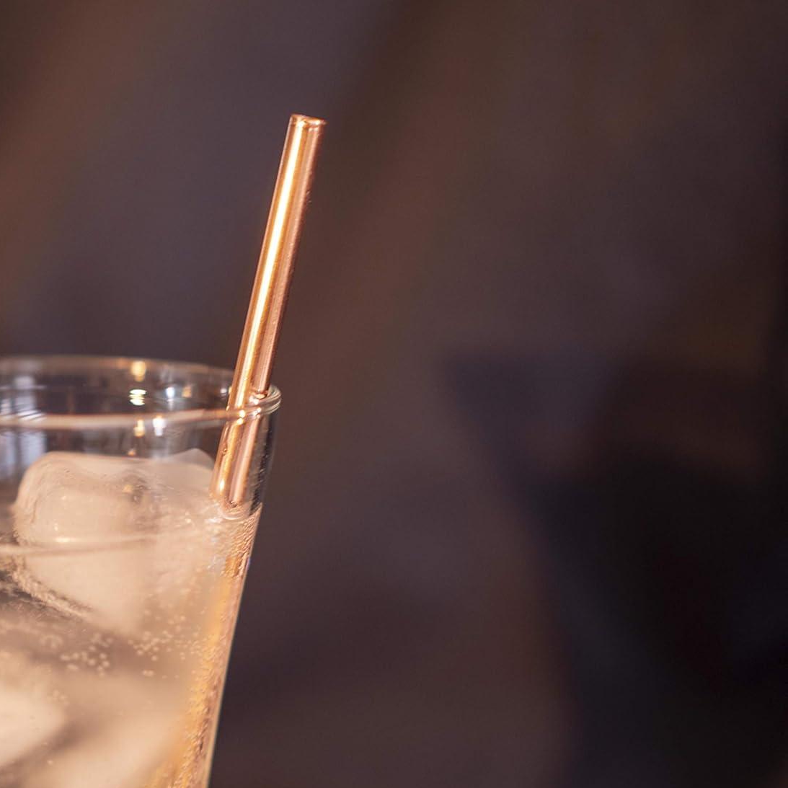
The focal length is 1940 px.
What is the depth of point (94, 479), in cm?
31.6
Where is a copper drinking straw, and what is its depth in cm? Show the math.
Pixel: (266, 309)
Edges: (227, 510), (308, 118)
Size in the image = √((308 - 227)² + (510 - 118)²) = 400 px
True size ≈ 6.8 cm
Depth = focal length · true size / size in the image = 1940 · 6.8 / 400 = 33.0 cm
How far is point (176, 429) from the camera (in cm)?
31.2
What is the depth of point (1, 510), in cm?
32.9
